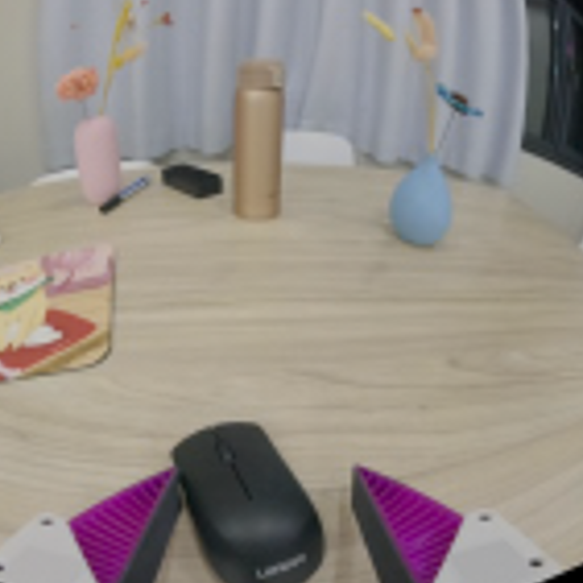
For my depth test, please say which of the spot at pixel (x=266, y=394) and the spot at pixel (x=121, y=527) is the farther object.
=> spot at pixel (x=266, y=394)
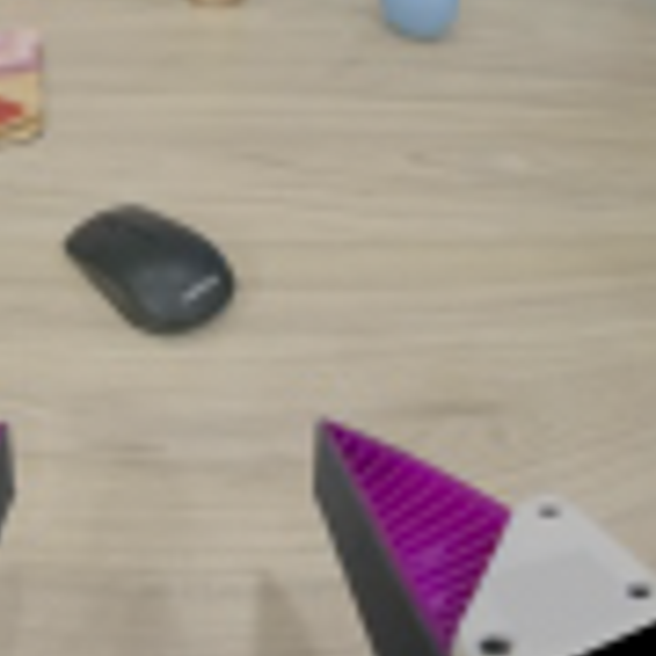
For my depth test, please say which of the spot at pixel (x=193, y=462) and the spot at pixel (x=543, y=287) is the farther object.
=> spot at pixel (x=543, y=287)
